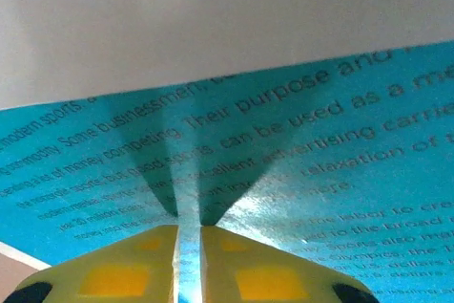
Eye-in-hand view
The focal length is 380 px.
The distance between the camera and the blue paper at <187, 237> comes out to 0.095 m.
